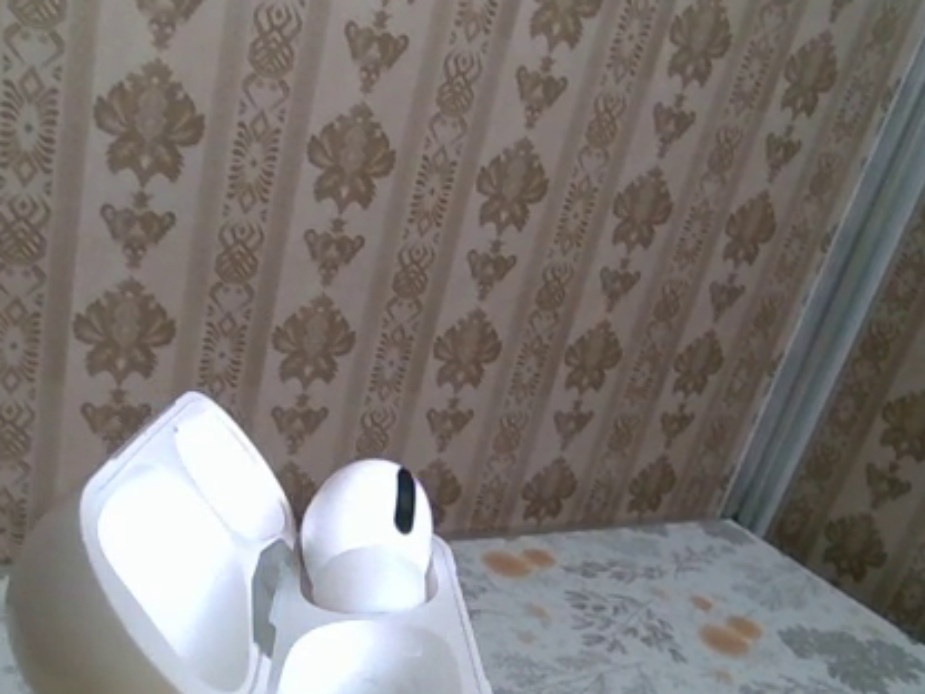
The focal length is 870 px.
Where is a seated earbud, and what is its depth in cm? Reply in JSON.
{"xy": [365, 537], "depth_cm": 9.1}
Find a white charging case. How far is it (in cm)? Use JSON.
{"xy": [163, 619], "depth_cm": 6.3}
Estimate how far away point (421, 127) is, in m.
0.612
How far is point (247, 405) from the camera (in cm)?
65.0
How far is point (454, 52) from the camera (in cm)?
59.8
